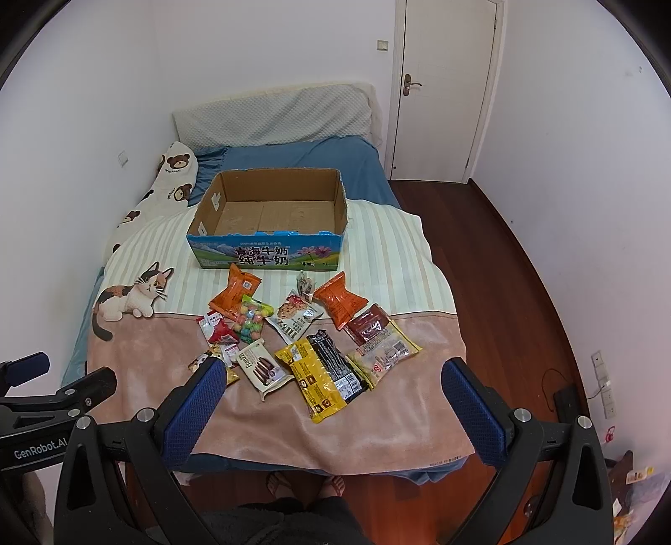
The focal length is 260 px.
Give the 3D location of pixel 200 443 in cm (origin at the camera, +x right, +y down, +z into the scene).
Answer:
(-23.8, 28.2, 34.5)

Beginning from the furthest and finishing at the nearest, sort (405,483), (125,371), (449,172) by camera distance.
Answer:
(449,172) > (405,483) > (125,371)

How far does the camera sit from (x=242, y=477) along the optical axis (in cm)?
80.6

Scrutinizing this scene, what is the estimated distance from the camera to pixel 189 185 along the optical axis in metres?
1.282

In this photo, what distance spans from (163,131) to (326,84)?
45.75 inches

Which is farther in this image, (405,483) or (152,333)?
(405,483)

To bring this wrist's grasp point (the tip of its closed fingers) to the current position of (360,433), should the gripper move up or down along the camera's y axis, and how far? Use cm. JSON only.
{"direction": "down", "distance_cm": 21.2}

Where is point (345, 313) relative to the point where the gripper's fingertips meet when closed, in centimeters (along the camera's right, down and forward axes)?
(1.7, 2.3, 36.5)

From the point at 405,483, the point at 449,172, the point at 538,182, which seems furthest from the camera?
the point at 449,172

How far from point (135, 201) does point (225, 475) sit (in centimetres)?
148.9

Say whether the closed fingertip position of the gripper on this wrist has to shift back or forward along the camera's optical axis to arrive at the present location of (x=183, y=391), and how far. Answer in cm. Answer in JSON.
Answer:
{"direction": "back", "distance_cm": 4.7}

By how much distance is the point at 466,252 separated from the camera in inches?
63.08

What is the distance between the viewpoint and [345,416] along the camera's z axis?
1.287 feet

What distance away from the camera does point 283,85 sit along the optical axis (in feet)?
4.418

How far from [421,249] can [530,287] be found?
4.667 feet

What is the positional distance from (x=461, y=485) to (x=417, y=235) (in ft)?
3.552

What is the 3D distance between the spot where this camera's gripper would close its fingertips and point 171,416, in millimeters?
85

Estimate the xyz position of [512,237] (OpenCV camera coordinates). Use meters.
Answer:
(1.383, -0.359, 1.664)

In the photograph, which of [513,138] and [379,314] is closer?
[379,314]

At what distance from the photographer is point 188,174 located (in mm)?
1306

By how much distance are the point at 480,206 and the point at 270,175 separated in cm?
199.8

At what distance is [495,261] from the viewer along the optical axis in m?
1.568

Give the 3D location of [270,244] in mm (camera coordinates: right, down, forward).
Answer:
(-124, -72, 474)

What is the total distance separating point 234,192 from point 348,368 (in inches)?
20.62

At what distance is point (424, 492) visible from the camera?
782 mm

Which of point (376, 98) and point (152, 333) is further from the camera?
point (376, 98)

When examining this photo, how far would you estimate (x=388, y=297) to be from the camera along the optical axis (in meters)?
0.528
